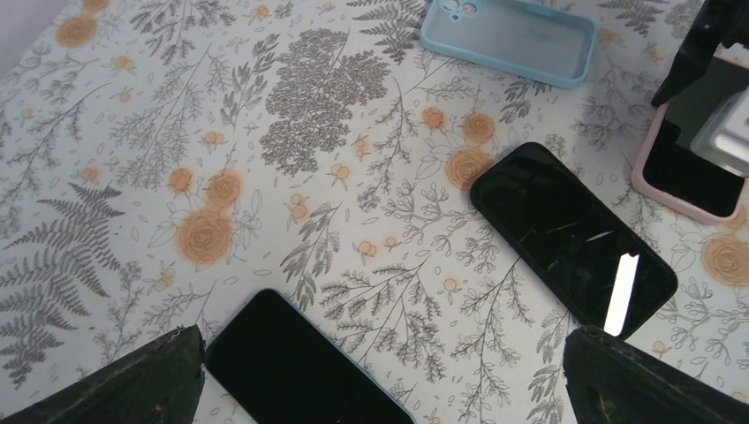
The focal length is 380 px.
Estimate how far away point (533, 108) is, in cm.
33.1
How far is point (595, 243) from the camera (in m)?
0.281
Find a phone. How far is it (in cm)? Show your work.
Location: (599, 267)
Edges: (499, 162), (647, 318)
Size in the image = √((647 - 499)² + (318 - 162)²) = 215 px
Physical size ≈ 15.1 cm
Depth = focal length × physical size / size in the image = 380 × 15.1 / 215 = 26.7 cm
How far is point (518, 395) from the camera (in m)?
0.259
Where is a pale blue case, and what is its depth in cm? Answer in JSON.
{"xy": [529, 40], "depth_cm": 35.2}
